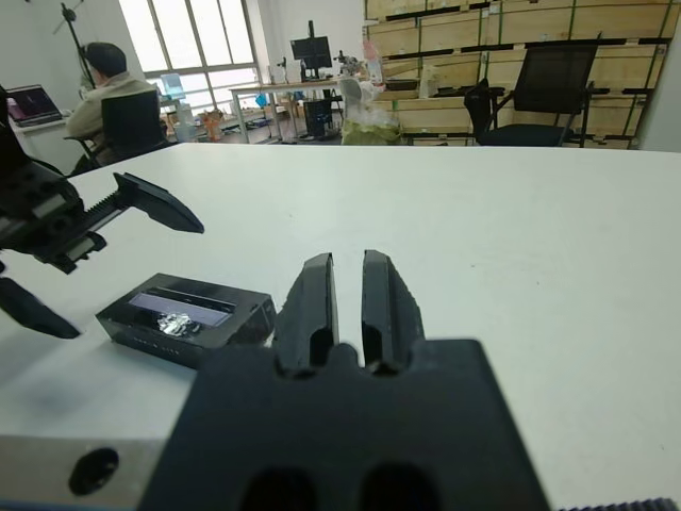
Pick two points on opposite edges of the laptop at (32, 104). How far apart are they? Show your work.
Actual size ~ 24.0 cm
Endpoints: (29, 86), (37, 125)
Apparent size = sqrt((37 - 29)**2 + (125 - 86)**2) = 40 px
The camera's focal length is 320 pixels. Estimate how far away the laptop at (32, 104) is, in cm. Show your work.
Depth = focal length * actual size / apparent size = 320 * 24.0 / 40 = 192.0 cm
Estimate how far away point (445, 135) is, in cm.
234.2
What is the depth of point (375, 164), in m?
0.578
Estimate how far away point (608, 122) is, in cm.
201.0
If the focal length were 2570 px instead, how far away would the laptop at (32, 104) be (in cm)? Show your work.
Depth = focal length * actual size / apparent size = 2570 * 24.0 / 40 = 1542.0 cm
